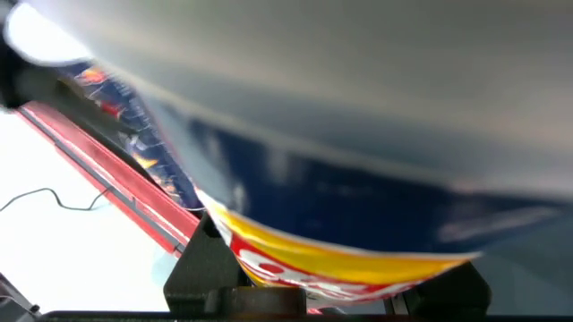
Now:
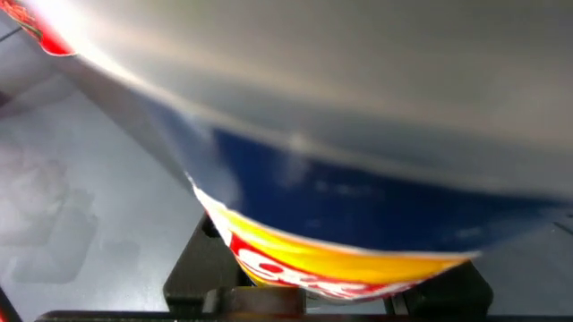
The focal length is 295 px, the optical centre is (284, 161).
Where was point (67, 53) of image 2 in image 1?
hidden
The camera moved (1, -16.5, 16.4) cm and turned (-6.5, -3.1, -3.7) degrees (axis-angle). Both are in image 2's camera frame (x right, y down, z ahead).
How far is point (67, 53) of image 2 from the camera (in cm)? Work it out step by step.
In image 1: hidden, so can't triangulate
Depth: about 28.6 cm
